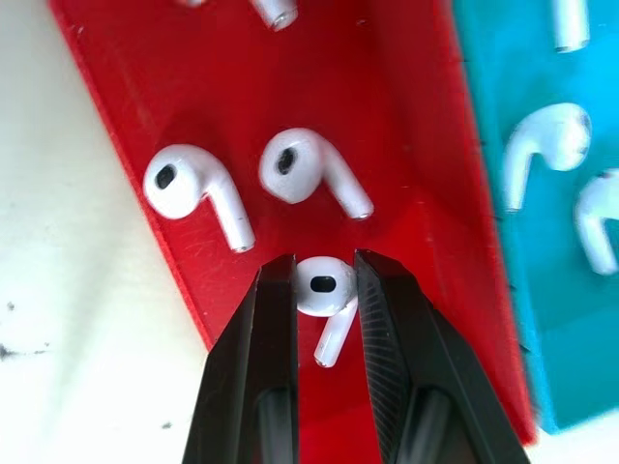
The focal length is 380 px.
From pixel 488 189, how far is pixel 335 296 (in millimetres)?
43

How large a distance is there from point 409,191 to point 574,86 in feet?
0.191

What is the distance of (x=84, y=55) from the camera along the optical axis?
3.81 inches

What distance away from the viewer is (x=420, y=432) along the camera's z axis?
2.42 inches

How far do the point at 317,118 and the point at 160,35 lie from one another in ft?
0.153

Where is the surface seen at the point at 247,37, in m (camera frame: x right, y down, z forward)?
(-0.016, -0.052, 0.102)

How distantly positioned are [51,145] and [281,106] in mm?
66

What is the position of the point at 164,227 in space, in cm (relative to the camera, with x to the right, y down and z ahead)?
(-4.0, -0.1, 10.9)

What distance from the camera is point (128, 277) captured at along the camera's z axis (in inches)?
4.68

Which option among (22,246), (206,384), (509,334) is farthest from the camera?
(22,246)

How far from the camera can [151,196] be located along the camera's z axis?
9.3cm

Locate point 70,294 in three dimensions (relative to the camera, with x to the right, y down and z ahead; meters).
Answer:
(-0.073, 0.020, 0.118)

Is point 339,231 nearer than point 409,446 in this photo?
No

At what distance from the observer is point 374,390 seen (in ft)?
0.253

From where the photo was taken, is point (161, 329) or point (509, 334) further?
point (161, 329)

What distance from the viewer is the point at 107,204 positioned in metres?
0.113

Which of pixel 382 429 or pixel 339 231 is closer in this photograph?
pixel 382 429

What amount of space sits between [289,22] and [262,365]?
0.285 feet

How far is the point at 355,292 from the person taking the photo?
0.322 feet

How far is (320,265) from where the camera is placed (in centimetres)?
9.8

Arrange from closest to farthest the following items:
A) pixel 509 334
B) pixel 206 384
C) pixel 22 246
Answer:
pixel 206 384 → pixel 509 334 → pixel 22 246

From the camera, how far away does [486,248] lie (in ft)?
0.281

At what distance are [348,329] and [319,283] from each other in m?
0.026
